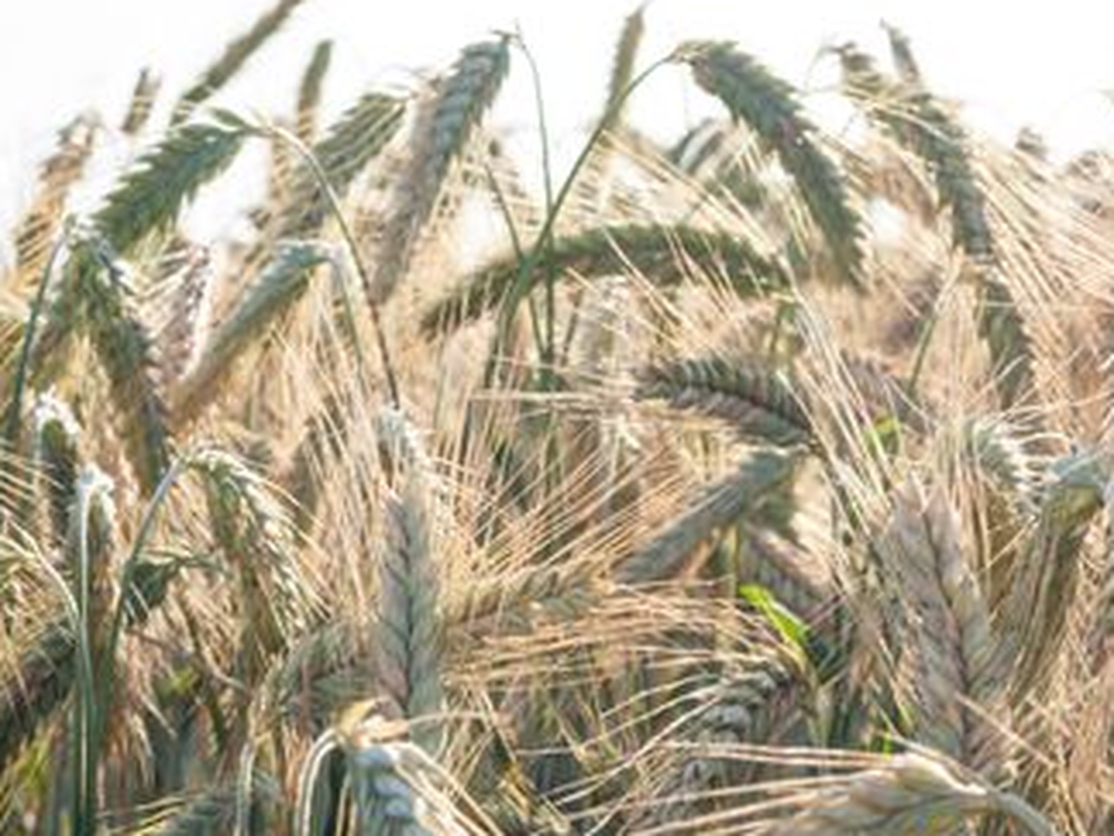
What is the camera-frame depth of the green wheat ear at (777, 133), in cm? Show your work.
Edge pixels: (684, 44), (861, 280)
Real size across the view: about 44.7 cm
Size in the image = sqrt((861 - 684)^2 + (280 - 44)^2) = 295 px
Focal length: about 2390 px
Depth = focal length * real size / size in the image = 2390 * 44.7 / 295 = 362.1 cm
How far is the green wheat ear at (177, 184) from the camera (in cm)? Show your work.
Edge pixels: (106, 241), (234, 118)
Real size across the view: about 25.4 cm
Size in the image = sqrt((234 - 106)^2 + (241 - 118)^2) = 178 px
Depth = focal length * real size / size in the image = 2390 * 25.4 / 178 = 341.0 cm
